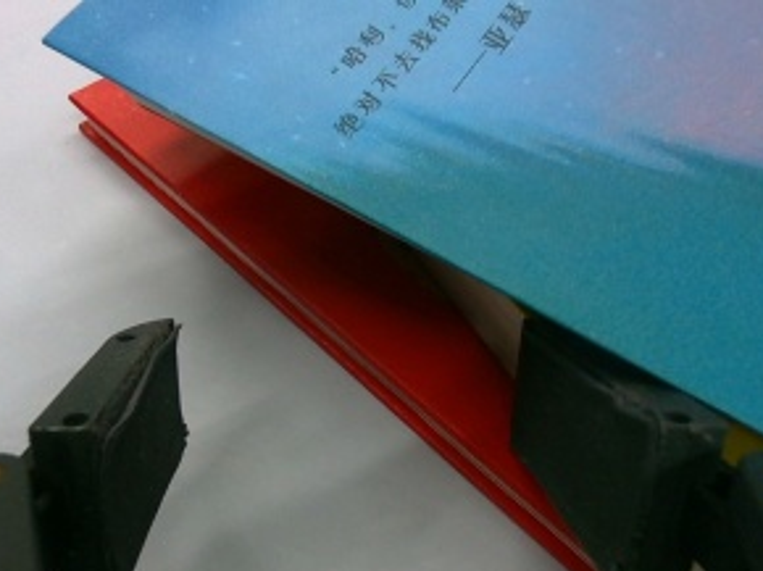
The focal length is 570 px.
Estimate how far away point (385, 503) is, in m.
0.112
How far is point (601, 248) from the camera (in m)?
0.085
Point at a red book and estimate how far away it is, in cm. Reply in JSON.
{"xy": [314, 251], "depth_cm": 13.0}
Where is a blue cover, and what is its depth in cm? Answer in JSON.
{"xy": [601, 172], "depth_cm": 9.4}
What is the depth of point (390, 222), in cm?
9.3
